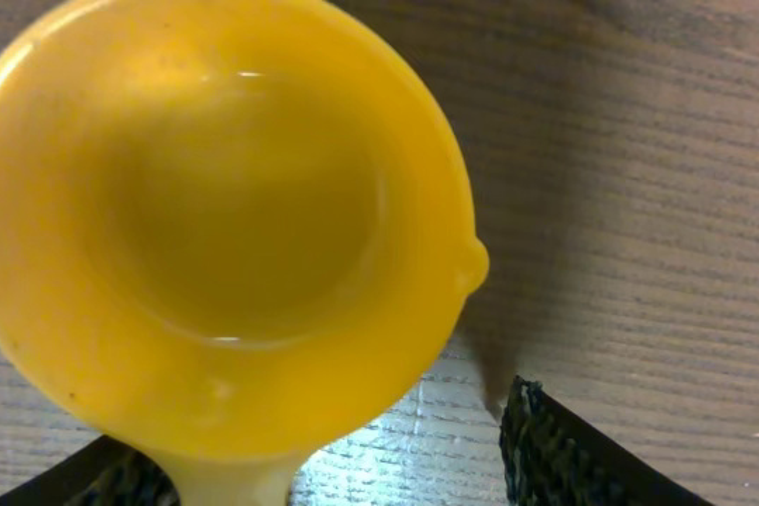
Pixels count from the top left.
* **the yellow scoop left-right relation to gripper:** Left.
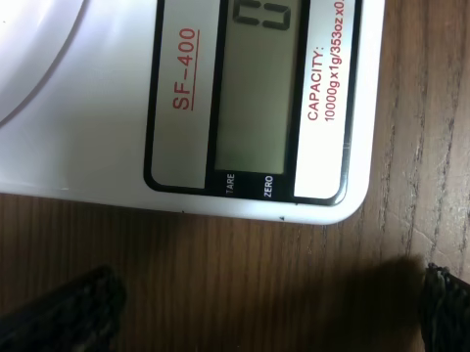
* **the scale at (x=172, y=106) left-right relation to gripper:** Left.
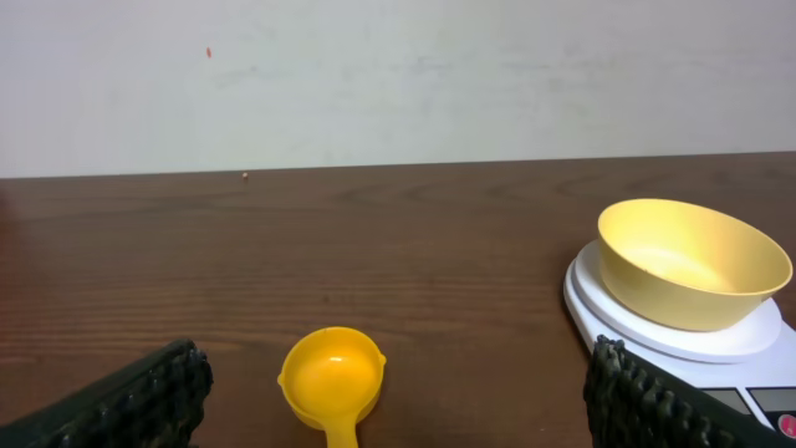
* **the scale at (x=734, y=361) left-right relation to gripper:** Right.
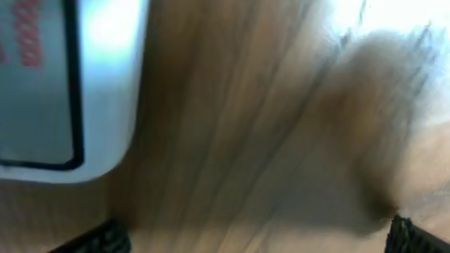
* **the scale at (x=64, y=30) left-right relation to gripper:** Left.
